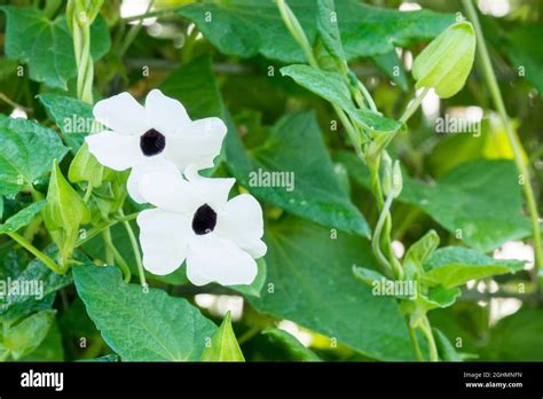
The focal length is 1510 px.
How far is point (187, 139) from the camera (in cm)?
38.6
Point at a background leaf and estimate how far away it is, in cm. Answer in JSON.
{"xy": [330, 290], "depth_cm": 48.7}
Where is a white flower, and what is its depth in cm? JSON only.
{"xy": [152, 137], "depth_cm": 38.8}
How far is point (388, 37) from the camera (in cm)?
45.5
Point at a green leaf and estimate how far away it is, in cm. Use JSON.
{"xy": [464, 200], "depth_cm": 53.7}
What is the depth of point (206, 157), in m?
0.39
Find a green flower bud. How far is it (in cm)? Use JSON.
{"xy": [447, 60], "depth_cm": 40.4}
